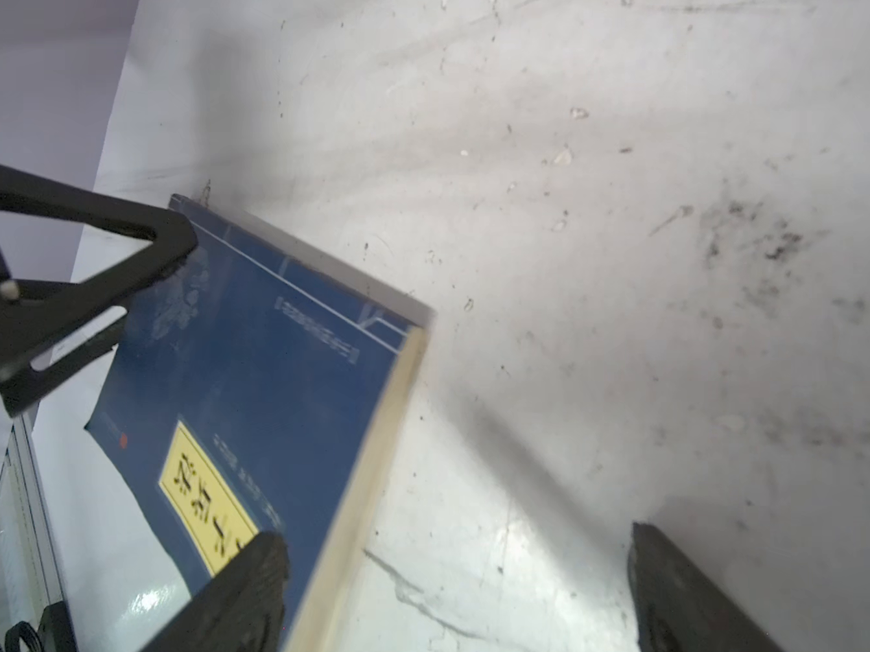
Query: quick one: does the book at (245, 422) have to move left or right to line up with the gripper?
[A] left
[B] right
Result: [B]
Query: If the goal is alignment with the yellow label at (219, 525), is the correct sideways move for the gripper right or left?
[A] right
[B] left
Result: [B]
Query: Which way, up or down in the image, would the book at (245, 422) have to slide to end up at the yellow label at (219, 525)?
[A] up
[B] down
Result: [B]
